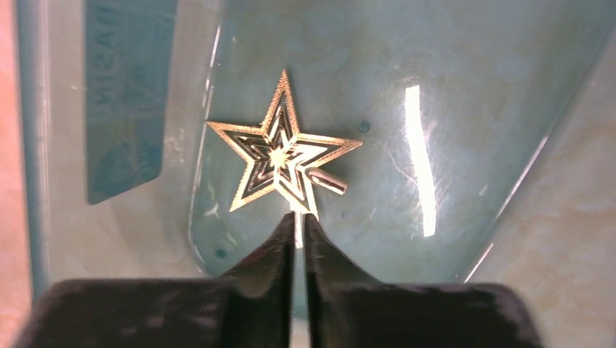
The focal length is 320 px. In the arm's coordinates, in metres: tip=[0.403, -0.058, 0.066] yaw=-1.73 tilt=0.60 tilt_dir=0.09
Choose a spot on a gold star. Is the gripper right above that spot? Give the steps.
Gold star: pixel (283, 152)
Spot straight below the gripper: (314, 186)
Error right in the picture ≈ -0.019 m
Error up in the picture ≈ 0.021 m
Picture right, in the arm's axes = (cos(yaw), sin(yaw)) = (cos(-1.73), sin(-1.73)) = (-0.159, -0.987)
Picture up, in the arm's axes = (-sin(yaw), cos(yaw)) = (0.987, -0.159)
Move = error right × picture right + error up × picture up = -0.019 × (-0.159, -0.987) + 0.021 × (0.987, -0.159) = (0.024, 0.015) m
Goal = tip + move = (0.403, -0.058) + (0.024, 0.015) = (0.427, -0.043) m
Distance to move = √(0.024² + 0.015²) = 0.028 m
Lined up (within 0.02 m)? 0.028 ≥ 0.02, so no
